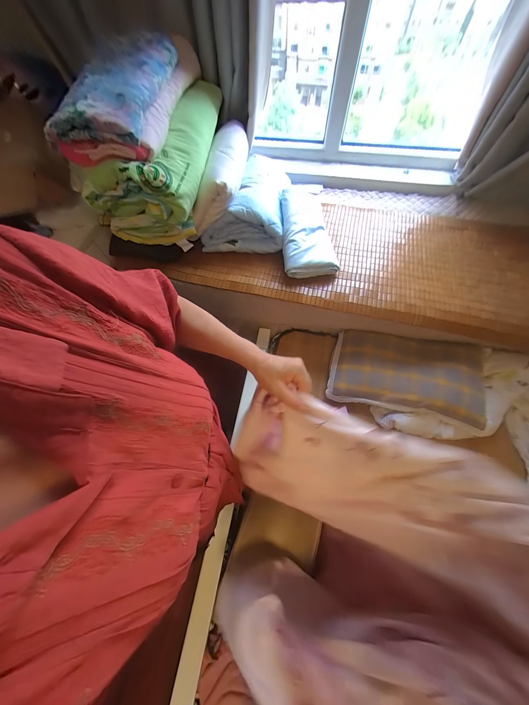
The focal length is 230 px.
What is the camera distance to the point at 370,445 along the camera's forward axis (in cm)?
35.2

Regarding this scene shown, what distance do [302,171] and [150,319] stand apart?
3.834ft

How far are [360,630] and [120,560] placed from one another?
475 millimetres

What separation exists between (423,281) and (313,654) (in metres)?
1.00

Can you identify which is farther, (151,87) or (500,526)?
(151,87)

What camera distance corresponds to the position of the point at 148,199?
2.278ft

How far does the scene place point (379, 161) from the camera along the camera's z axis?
3.436 feet

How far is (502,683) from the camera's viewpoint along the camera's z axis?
262 mm

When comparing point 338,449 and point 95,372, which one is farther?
point 338,449

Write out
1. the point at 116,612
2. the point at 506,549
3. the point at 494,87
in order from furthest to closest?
the point at 494,87 → the point at 506,549 → the point at 116,612

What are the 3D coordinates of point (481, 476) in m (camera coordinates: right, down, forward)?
(0.293, 0.168, 0.314)

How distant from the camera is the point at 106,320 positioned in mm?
235

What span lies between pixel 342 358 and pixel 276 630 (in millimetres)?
741

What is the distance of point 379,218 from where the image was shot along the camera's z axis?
974 mm

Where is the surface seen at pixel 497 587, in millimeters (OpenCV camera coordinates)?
(286, 288, 284)

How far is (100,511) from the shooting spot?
192 mm

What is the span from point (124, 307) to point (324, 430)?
33.0cm

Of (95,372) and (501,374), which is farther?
(501,374)

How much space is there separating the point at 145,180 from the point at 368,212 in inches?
34.26

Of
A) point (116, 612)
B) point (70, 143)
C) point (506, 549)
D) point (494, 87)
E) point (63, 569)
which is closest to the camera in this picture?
point (63, 569)

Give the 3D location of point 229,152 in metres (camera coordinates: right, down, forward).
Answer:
(-0.120, -0.681, 0.790)

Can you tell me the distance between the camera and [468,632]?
12.09 inches

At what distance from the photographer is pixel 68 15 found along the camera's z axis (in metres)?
0.74
